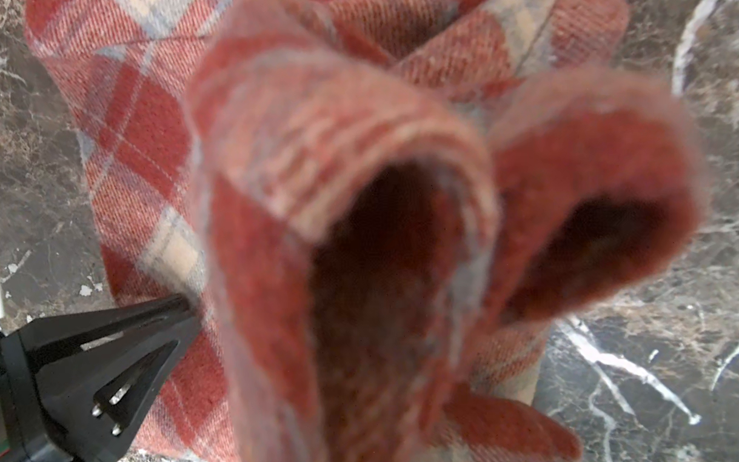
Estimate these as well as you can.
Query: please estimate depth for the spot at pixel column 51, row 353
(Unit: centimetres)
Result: about 17.7 centimetres
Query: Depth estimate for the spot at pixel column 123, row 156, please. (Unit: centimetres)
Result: about 20.0 centimetres
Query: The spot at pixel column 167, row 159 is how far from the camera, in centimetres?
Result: about 19.8 centimetres
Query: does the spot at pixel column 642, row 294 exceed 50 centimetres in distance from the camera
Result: no
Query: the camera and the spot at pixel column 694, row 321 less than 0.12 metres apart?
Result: no
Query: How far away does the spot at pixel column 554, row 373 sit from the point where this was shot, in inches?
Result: about 8.5 inches
